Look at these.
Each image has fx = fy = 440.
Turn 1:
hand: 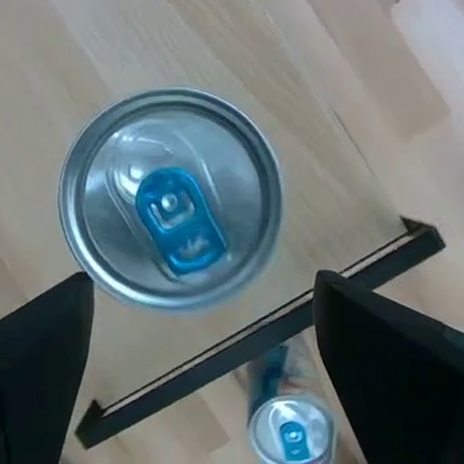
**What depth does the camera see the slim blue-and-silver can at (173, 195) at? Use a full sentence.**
Along the camera's viewing axis, the slim blue-and-silver can at (173, 195) is 227 millimetres out.

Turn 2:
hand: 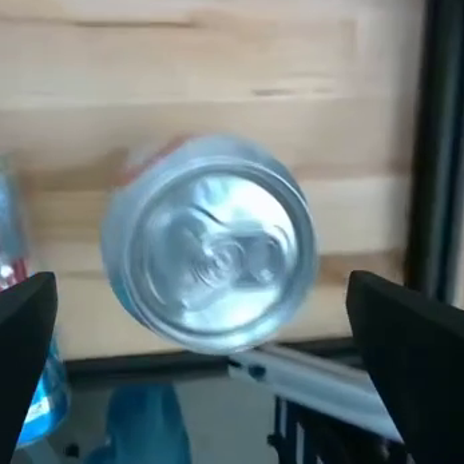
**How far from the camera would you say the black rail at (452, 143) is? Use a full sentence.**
The black rail at (452, 143) appears at a camera distance of 253 millimetres.

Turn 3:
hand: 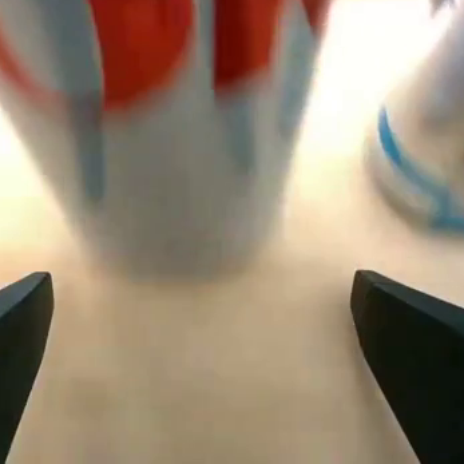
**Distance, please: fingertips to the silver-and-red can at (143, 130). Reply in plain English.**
Distance from the fingertips to the silver-and-red can at (143, 130): 51 millimetres.

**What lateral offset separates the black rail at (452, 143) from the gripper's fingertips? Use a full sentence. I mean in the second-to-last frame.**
The side offset from the fingertips to the black rail at (452, 143) works out to 154 millimetres right.

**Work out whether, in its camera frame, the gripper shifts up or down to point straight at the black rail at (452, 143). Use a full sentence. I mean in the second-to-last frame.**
In the gripper's camera frame, the direction toward the black rail at (452, 143) is up.

